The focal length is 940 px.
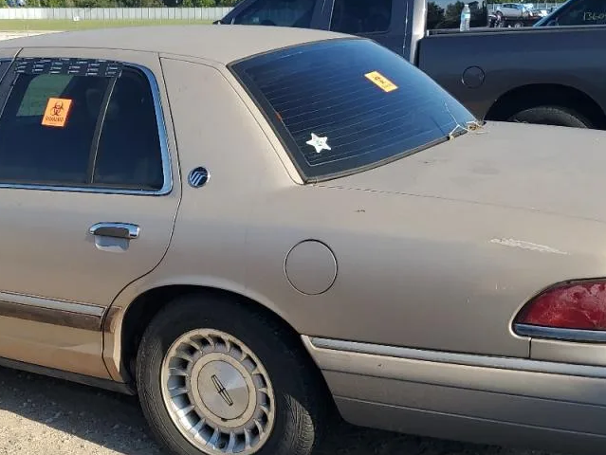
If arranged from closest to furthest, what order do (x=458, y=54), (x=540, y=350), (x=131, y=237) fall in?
(x=540, y=350), (x=131, y=237), (x=458, y=54)

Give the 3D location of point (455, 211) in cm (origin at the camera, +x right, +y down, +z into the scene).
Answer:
(47, -5, 304)

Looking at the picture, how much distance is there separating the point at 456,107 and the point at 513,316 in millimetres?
1738

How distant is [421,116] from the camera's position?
405 centimetres

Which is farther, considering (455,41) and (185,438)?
(455,41)

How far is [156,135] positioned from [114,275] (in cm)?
56

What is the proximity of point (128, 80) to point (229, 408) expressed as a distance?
1.34 meters

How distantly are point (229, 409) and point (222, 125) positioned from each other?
1.04 m

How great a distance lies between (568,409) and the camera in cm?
287

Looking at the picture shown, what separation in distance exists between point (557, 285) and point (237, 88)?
1348 mm

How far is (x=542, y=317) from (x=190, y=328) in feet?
3.99

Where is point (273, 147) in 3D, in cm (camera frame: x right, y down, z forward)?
(-11, -28, 335)

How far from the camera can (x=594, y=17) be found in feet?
38.8

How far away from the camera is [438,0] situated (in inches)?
363

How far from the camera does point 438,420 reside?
3.07m

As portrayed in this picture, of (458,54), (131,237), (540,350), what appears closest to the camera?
(540,350)

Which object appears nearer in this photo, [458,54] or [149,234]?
[149,234]

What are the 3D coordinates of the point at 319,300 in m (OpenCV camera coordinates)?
(0.05, 0.24, 3.11)

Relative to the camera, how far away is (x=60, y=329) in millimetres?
3652

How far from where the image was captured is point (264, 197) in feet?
10.7

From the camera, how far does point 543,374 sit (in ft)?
9.44

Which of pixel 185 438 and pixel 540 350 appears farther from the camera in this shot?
pixel 185 438

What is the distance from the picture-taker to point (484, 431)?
9.89ft
